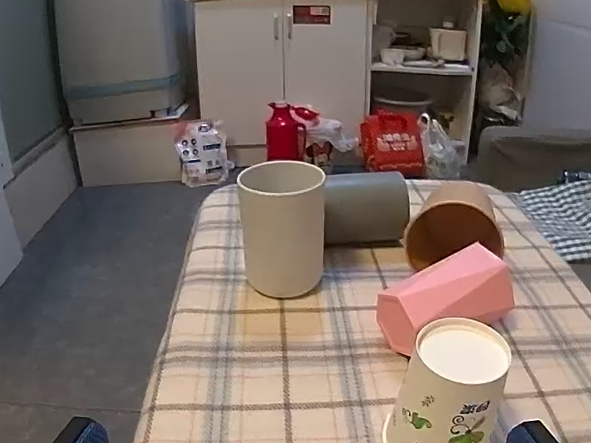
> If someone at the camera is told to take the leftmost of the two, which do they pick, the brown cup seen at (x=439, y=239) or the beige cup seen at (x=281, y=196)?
the beige cup
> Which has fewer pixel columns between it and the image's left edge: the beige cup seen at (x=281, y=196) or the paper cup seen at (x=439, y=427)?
the beige cup
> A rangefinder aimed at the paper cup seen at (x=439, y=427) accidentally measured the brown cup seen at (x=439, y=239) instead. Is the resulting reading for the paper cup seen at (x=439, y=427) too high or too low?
too high
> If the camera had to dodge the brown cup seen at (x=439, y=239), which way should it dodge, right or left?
left
